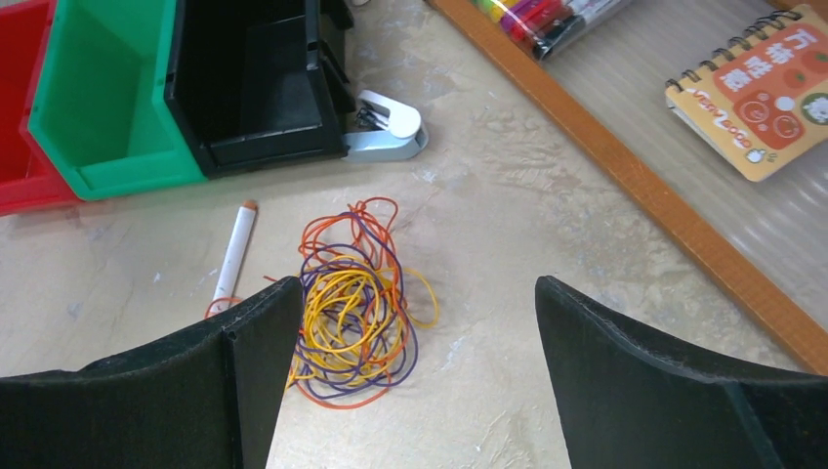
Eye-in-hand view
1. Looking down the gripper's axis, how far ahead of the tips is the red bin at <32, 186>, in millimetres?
181 mm
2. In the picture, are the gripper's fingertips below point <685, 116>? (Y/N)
Y
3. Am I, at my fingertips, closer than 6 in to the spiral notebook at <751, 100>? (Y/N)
N
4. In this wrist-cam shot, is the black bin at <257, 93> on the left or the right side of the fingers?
left
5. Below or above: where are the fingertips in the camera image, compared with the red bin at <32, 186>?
below
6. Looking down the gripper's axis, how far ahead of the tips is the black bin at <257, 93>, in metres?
0.265 m
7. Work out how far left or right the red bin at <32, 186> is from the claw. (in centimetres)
left: 33.3 cm
